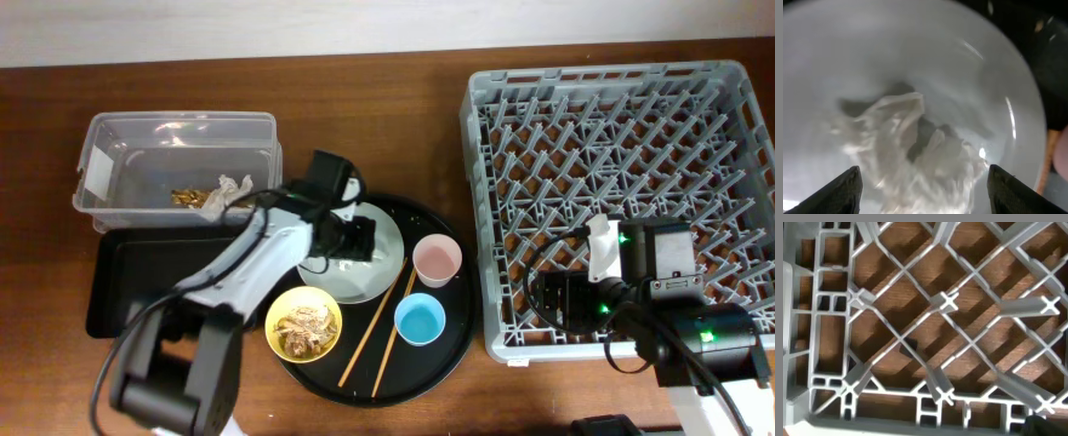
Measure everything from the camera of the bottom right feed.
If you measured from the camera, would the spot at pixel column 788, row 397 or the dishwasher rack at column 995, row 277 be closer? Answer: the spot at pixel column 788, row 397
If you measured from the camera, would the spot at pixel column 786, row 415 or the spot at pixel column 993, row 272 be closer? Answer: the spot at pixel column 786, row 415
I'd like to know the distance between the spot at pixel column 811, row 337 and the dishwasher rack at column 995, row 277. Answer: 0.16 meters
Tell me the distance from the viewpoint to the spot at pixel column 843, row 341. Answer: 0.28 meters
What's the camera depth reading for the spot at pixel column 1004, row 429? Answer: 0.28 meters
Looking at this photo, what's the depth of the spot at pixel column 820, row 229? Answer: 0.26 meters
